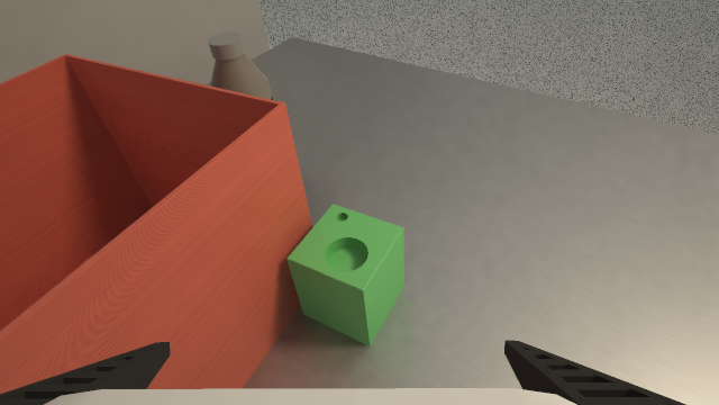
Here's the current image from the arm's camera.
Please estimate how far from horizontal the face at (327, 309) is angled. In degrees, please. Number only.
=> 90
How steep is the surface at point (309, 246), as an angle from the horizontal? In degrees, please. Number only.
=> 0
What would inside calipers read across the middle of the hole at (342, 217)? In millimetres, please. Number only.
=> 9
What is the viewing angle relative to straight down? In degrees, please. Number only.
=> 47
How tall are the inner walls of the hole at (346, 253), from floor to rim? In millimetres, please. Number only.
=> 11
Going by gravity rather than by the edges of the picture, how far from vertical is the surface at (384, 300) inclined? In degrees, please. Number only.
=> 0
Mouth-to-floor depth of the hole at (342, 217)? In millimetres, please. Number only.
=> 6
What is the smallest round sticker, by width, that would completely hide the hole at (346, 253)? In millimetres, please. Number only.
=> 30
